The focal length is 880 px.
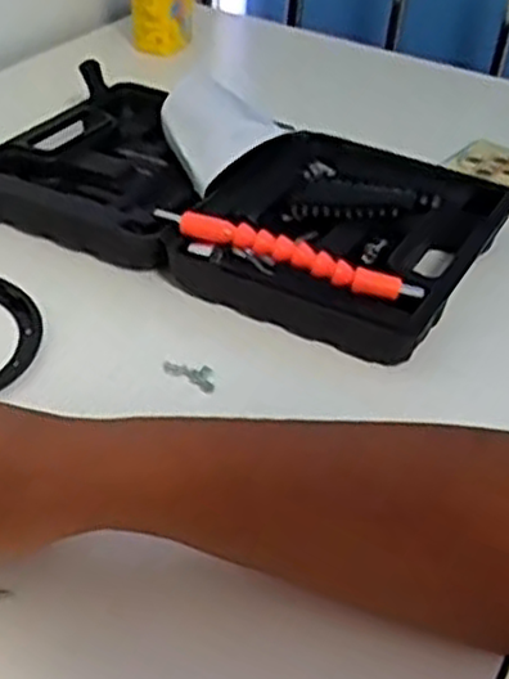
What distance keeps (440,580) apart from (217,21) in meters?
0.93

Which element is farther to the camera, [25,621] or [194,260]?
[194,260]

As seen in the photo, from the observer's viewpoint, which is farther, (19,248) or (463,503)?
(19,248)

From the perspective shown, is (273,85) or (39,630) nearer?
(39,630)

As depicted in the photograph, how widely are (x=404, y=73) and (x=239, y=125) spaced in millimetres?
402

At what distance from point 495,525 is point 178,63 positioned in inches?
28.75

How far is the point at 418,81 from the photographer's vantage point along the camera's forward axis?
98.5cm

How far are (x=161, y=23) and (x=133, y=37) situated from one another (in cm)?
3.6

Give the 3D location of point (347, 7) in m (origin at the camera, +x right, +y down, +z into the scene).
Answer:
(0.112, -0.401, 1.125)

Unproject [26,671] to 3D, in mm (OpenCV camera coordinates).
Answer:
(-92, 133, 338)

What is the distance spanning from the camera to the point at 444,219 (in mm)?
637

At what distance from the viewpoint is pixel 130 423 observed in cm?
35.3

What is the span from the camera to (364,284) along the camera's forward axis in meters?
0.54

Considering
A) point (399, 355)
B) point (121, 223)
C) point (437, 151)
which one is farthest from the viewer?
point (437, 151)

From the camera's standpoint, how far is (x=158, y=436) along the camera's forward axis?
343mm

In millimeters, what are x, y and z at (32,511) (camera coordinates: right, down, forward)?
(-86, 66, 332)

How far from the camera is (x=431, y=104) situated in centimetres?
101.6

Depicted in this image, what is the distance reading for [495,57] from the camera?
132.5 cm

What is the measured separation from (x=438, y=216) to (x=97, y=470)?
386mm

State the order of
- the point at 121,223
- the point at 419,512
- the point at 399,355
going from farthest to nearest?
the point at 121,223 → the point at 399,355 → the point at 419,512

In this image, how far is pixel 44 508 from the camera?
332 millimetres

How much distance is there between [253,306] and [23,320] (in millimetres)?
139

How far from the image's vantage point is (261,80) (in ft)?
3.82
